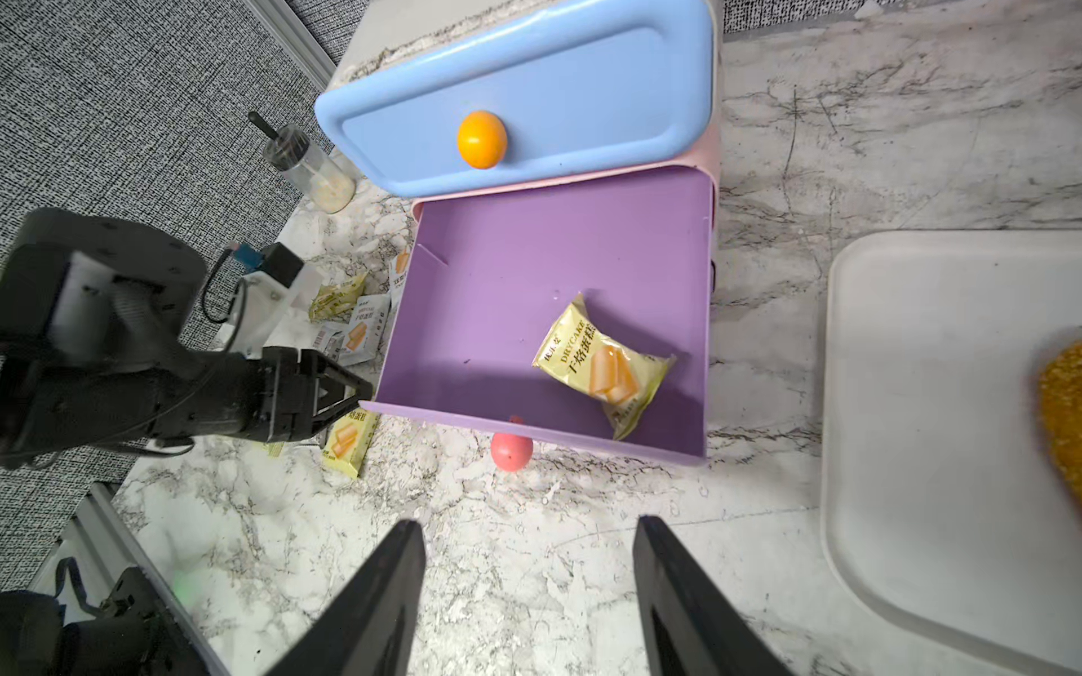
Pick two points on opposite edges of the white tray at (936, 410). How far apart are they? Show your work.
Real size ~ 22.3 cm
Edge pixels: (950, 231), (950, 646)
Size in the image = 646 - 231 = 415 px
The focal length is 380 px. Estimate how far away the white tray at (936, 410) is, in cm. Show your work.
Distance = focal length * real size / size in the image = 380 * 22.3 / 415 = 20.4 cm
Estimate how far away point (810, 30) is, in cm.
38.3
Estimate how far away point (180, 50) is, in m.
0.56
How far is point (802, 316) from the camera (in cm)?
27.1
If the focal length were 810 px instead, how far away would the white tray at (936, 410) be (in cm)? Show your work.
Distance = focal length * real size / size in the image = 810 * 22.3 / 415 = 43.5 cm
